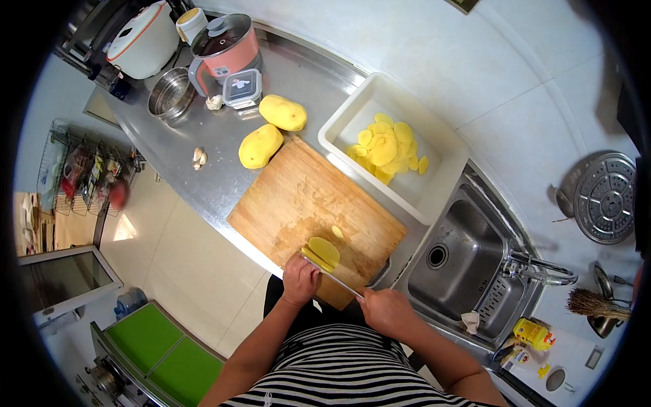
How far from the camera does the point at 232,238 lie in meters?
0.458

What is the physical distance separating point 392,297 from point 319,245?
20.7 centimetres

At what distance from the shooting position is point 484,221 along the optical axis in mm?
594

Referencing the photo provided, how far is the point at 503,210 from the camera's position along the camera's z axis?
513 millimetres

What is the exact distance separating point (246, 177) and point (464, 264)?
872 millimetres

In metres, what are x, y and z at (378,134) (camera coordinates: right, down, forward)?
(0.113, -0.169, 0.476)

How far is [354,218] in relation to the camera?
47.3 centimetres

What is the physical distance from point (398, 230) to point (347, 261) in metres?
0.144

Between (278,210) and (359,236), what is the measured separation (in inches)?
7.60

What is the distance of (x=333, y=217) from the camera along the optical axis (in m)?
0.470

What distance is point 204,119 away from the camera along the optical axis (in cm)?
46.0

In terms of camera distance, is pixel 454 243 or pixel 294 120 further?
pixel 454 243

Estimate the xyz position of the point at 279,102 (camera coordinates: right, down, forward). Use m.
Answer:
(-0.117, -0.230, 0.417)

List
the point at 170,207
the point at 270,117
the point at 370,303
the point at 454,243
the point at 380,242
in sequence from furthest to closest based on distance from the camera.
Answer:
the point at 170,207
the point at 454,243
the point at 380,242
the point at 270,117
the point at 370,303

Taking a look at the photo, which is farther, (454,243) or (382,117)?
(454,243)

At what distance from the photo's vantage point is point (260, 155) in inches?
16.40

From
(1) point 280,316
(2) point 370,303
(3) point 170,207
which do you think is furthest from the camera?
(3) point 170,207

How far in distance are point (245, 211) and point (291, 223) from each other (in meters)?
0.111

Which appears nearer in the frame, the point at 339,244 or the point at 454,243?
the point at 339,244

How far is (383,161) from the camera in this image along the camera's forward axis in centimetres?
46.9

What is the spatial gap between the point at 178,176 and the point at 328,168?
0.408 m

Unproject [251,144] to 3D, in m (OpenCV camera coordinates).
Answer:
(-0.172, -0.131, 0.413)

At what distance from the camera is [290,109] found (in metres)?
0.411
